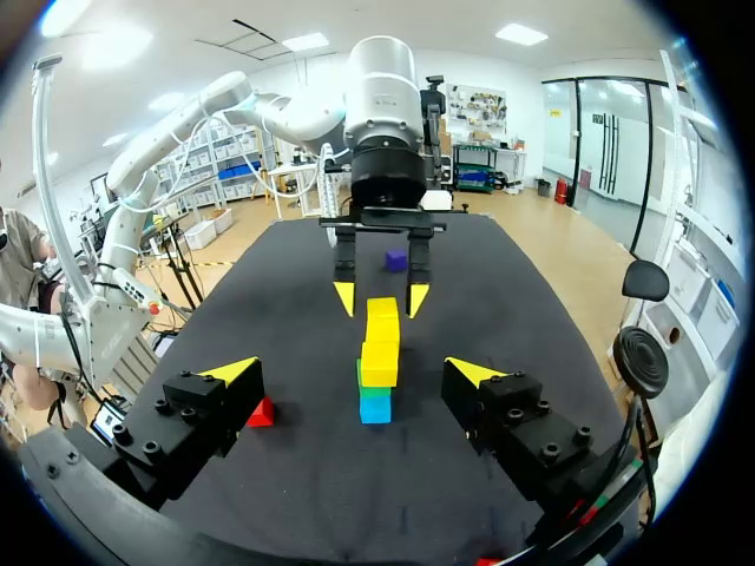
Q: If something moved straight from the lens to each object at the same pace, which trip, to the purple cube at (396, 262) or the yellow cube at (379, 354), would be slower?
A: the purple cube
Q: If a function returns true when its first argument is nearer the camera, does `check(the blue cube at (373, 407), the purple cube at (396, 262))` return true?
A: yes
